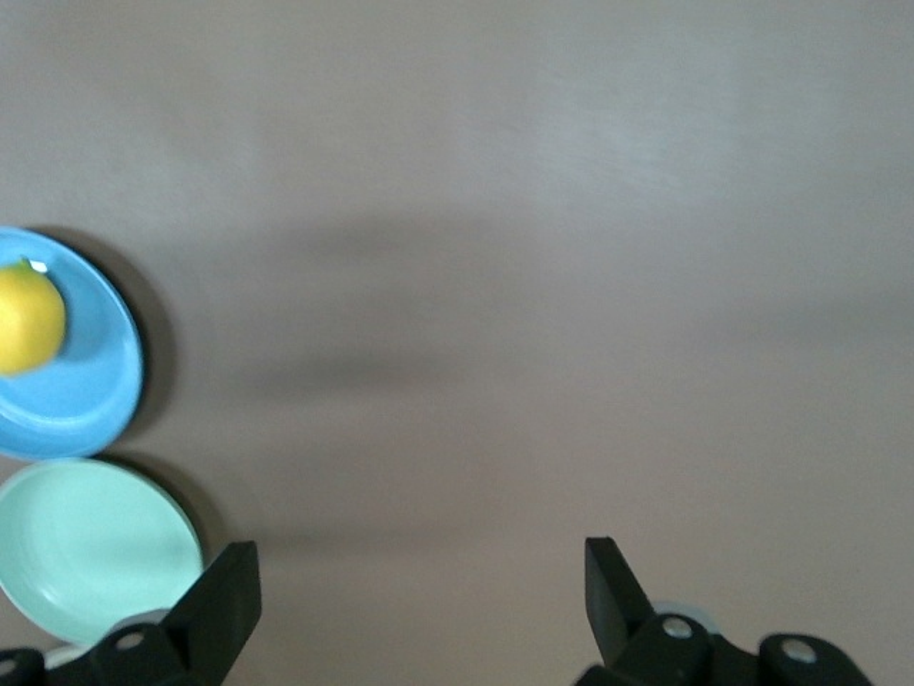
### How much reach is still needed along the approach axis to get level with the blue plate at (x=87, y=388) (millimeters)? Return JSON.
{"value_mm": 293}

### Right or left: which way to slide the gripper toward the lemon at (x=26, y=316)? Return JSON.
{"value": "left"}

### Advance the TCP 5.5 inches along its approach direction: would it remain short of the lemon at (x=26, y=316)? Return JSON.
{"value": true}

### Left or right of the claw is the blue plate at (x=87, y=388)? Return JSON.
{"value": "left"}

